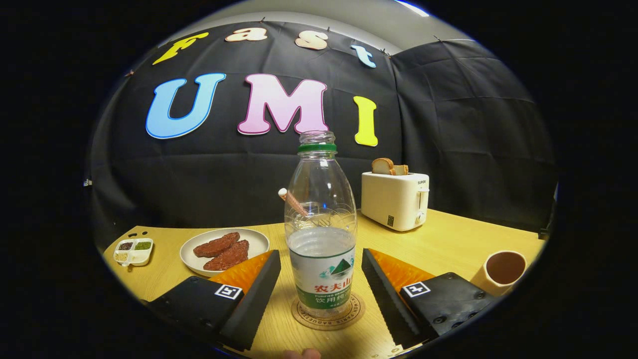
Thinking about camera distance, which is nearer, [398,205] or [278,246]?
[278,246]

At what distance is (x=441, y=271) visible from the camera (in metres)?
0.198

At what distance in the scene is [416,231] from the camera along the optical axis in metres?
0.373

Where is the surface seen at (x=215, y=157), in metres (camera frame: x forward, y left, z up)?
(0.419, 0.339, 0.101)

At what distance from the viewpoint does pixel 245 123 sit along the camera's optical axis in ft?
1.489

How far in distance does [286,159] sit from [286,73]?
427 millimetres

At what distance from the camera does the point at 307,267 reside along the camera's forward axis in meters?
0.116

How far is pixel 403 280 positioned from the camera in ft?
0.267

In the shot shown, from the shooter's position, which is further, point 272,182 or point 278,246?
point 272,182

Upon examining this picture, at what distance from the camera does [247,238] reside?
33.7 centimetres

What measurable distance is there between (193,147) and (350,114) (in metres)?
0.653

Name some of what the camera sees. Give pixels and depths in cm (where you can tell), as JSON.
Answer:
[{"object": "round coaster", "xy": [349, 313]}, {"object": "cup", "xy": [503, 271]}, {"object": "plate", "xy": [257, 240], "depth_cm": 32.9}, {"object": "pale wooden desk", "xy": [438, 244], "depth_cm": 29.2}, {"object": "cream toaster", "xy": [396, 199], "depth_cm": 37.8}, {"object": "bottle", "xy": [320, 224], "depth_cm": 11.7}]

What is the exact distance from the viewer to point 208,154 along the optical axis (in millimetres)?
406

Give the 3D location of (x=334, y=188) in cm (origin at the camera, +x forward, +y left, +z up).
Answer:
(12.2, -0.8, -0.2)

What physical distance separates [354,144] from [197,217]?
2.311 feet

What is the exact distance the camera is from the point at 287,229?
0.126 m

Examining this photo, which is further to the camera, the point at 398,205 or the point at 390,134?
the point at 390,134

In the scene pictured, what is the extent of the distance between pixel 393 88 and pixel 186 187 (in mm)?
1311
